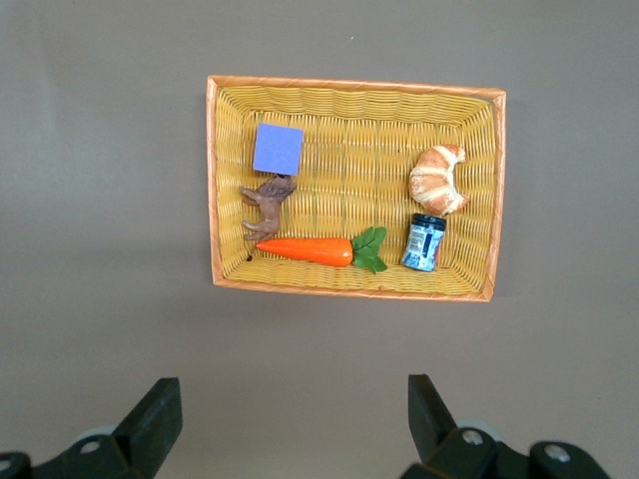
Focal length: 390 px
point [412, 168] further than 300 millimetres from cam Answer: yes
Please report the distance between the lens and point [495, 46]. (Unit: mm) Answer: around 551 millimetres
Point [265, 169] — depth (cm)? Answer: around 51.1 centimetres
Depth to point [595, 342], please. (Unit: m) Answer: around 0.601 metres
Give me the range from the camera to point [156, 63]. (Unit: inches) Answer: around 22.1 inches
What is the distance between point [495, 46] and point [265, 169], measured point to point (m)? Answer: around 0.376 metres
